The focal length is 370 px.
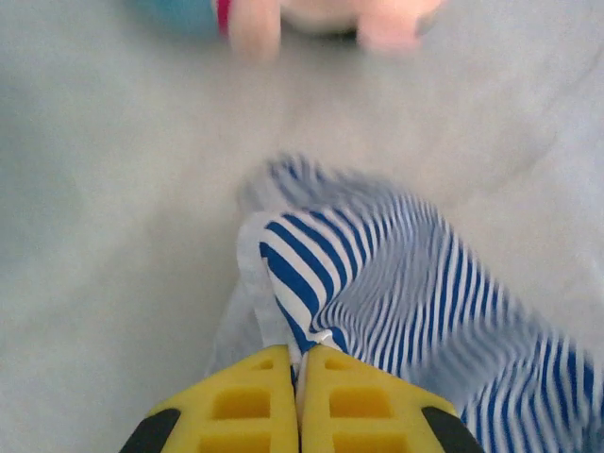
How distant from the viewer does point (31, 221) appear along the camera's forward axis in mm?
187

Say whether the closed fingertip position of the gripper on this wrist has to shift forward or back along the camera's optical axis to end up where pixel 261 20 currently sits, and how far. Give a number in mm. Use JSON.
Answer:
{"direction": "forward", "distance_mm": 52}

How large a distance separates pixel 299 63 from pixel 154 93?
9.0 cm

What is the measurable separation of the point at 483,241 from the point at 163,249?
0.227 metres

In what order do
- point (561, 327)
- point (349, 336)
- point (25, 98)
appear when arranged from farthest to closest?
point (561, 327) > point (349, 336) > point (25, 98)

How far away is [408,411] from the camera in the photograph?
0.202ft

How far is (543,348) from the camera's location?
0.934ft

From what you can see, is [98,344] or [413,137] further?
[413,137]

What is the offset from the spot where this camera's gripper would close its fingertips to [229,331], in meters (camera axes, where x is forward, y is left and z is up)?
(0.124, 0.040, -0.026)

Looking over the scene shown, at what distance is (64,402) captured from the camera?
191mm

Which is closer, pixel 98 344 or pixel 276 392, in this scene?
pixel 276 392

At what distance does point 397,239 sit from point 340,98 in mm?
101

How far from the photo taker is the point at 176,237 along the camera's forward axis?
0.686 feet

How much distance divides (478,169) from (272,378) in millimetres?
259

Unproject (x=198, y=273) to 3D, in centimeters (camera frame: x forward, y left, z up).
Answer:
(21.3, 5.6, -2.6)

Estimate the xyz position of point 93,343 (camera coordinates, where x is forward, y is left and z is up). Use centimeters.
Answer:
(19.6, 10.8, -6.1)

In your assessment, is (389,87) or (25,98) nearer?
(25,98)

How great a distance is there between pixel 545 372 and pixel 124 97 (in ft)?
1.140

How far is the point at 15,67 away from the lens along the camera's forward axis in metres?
0.185

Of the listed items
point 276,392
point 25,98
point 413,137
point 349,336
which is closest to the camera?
point 276,392

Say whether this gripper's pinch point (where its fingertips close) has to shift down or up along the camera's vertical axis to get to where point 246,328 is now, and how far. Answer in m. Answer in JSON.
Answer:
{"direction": "down", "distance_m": 0.024}

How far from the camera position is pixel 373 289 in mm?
240

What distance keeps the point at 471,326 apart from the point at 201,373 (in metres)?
0.190

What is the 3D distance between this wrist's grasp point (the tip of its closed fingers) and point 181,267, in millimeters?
135

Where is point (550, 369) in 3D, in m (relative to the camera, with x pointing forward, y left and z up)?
(0.283, -0.196, -0.109)

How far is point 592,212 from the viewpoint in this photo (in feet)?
1.035

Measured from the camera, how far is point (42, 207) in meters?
0.188
